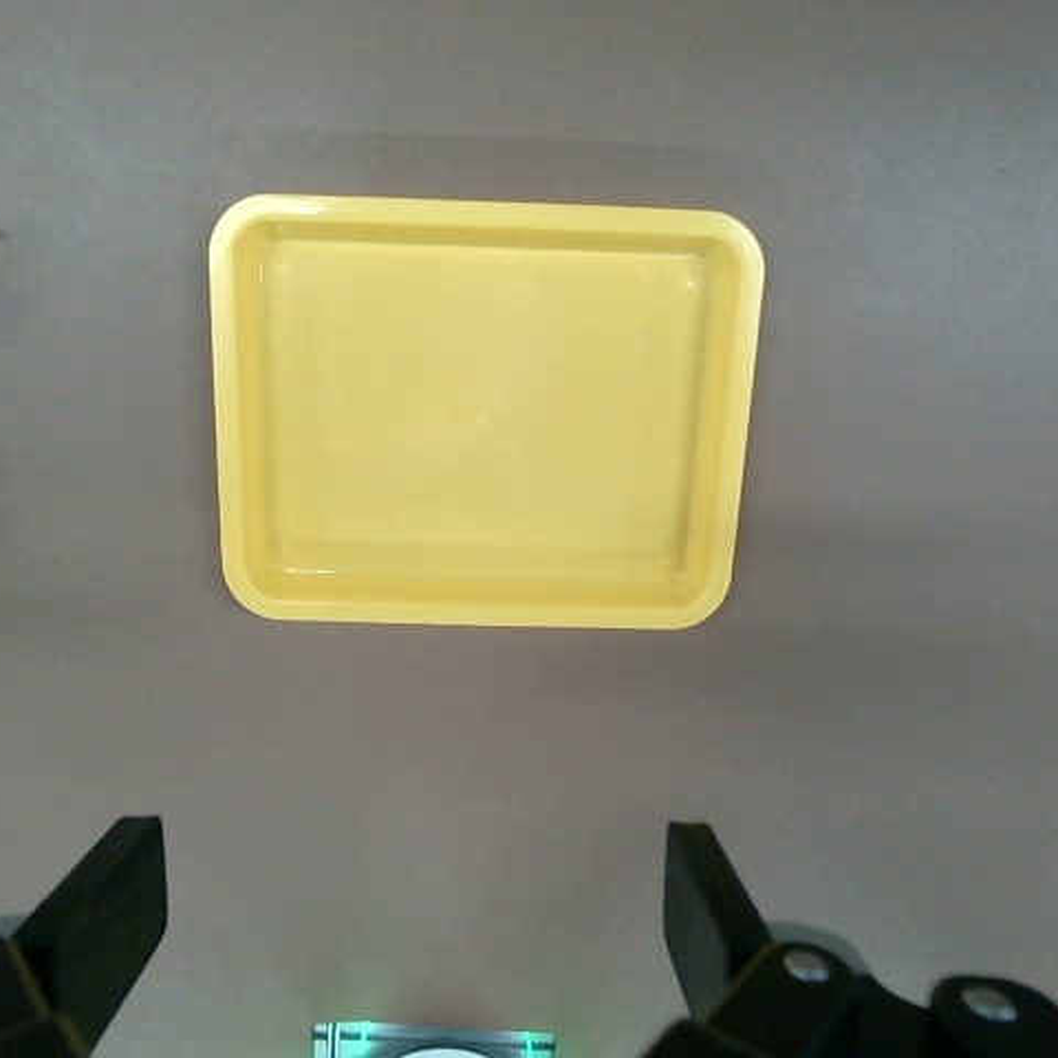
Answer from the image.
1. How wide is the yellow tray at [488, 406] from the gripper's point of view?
Something like 0.33 metres.
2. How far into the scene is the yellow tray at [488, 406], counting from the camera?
About 0.56 metres.
